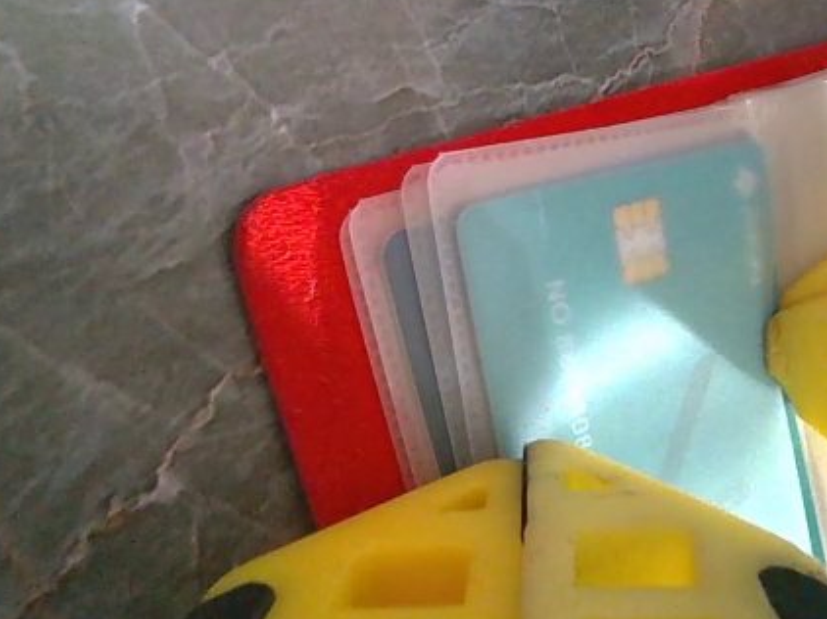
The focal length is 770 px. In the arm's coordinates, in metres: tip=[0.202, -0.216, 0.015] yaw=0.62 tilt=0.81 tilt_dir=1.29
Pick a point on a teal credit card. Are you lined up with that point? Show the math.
Teal credit card: pixel (633, 316)
Going straight down, the gripper lands at: (493, 466)
Gap right in the image: about 0.018 m
Gap up in the image: about 0.019 m
Image right, in the arm's axes = (cos(yaw), sin(yaw)) = (cos(0.62), sin(0.62)) = (0.814, 0.581)
Image up, in the arm's axes = (-sin(yaw), cos(yaw)) = (-0.581, 0.814)
Move = gap right * image right + gap up * image up = 0.018 * (0.814, 0.581) + 0.019 * (-0.581, 0.814) = (0.004, 0.026) m
Target = tip + move = (0.202, -0.216) + (0.004, 0.026) = (0.206, -0.190) m
Distance to move = sqrt(0.004^2 + 0.026^2) = 0.026 m
Lined up (within 0.02 m)? 0.026 >= 0.02, so no
